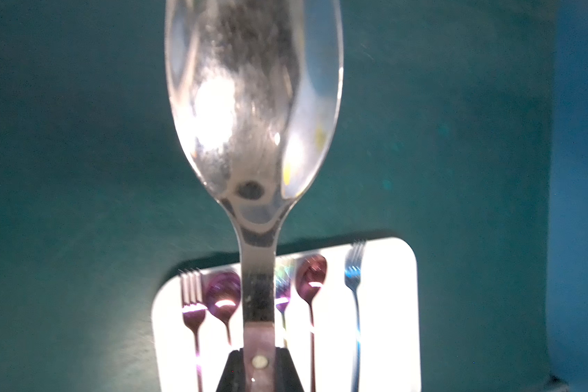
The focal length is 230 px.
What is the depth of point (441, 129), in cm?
31.5
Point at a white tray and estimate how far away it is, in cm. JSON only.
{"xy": [389, 384], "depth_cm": 31.0}
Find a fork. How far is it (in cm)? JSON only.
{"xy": [353, 260], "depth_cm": 28.3}
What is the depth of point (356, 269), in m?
0.286
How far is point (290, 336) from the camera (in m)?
0.265
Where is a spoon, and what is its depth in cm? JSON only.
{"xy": [223, 286], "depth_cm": 22.9}
